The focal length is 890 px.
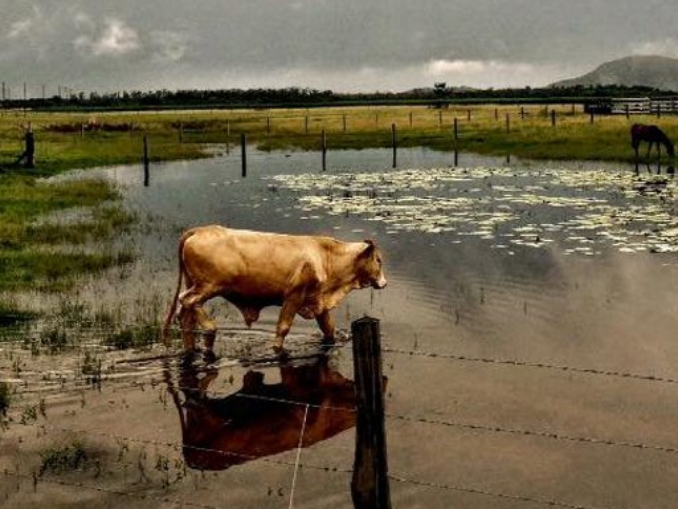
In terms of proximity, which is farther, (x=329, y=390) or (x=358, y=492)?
(x=329, y=390)

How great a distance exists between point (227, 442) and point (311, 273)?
297 centimetres

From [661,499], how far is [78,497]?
5.04 meters

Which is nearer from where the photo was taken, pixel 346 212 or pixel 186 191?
pixel 346 212

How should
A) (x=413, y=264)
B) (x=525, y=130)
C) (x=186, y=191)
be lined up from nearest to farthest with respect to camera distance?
(x=413, y=264), (x=186, y=191), (x=525, y=130)

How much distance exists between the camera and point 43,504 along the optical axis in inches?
319

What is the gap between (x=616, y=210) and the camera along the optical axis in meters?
25.0

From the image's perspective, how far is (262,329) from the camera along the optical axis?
1320cm

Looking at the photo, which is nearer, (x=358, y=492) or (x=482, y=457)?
(x=358, y=492)

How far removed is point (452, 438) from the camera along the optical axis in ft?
30.1

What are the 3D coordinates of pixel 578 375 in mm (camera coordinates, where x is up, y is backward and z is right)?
(-1512, -10994, 2988)

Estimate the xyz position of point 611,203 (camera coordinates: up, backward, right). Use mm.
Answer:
(1546, -26590, 8392)

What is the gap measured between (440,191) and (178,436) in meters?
23.0

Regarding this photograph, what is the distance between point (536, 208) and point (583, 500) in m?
18.8

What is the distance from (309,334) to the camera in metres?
12.8

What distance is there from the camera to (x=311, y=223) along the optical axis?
80.0ft

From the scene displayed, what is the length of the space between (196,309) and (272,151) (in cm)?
4415

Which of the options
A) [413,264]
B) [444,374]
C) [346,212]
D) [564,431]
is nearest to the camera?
[564,431]

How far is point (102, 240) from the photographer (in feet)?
72.8

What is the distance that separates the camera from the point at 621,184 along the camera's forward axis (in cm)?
3158

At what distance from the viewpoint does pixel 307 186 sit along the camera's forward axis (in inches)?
1341

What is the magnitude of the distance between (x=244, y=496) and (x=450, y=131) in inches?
2307

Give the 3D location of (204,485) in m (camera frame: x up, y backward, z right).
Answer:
(-2.02, -8.30, -1.16)
